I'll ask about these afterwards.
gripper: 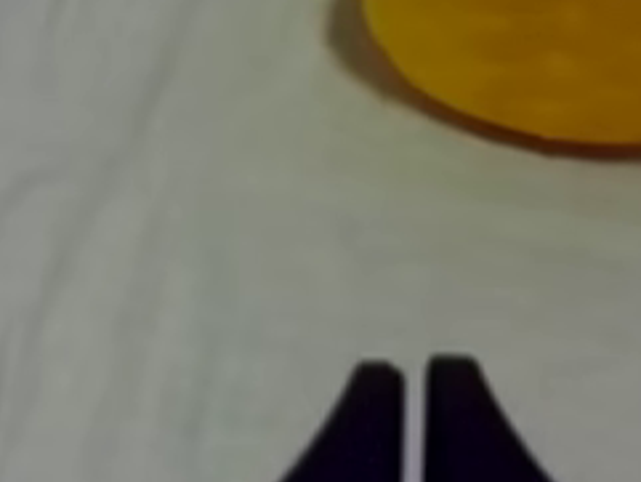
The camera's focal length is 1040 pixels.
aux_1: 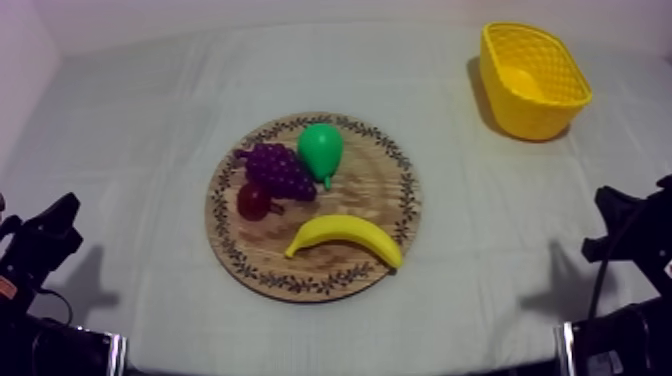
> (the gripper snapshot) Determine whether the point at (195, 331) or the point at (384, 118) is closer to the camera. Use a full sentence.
Of the point at (195, 331) and the point at (384, 118), the one in front from the camera's view is the point at (195, 331).
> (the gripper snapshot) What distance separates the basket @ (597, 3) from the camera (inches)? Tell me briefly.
Measured from the camera, the basket @ (597, 3) is 11.5 inches away.
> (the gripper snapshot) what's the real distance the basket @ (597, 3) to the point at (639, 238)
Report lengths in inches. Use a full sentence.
Measured in 3D, the distance from the basket @ (597, 3) to the point at (639, 238) is 3.3 inches.
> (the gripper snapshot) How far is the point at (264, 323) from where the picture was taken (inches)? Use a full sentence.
The camera sees the point at (264, 323) at a depth of 12.2 inches.
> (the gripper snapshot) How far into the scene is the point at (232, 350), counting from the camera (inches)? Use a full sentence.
The camera is separated from the point at (232, 350) by 11.9 inches.
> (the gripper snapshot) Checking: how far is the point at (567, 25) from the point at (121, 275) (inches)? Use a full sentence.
The real-world distance between the point at (567, 25) and the point at (121, 275) is approximately 6.2 inches.
